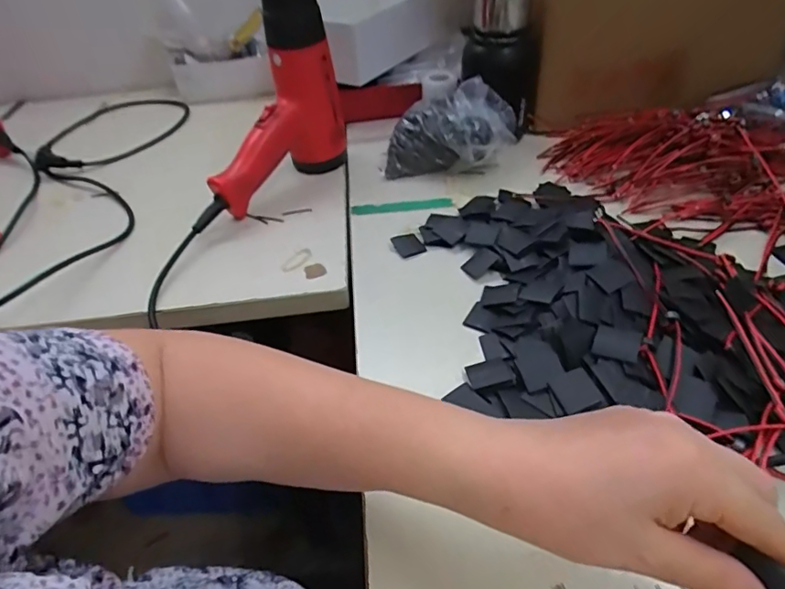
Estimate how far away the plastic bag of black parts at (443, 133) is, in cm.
62.7
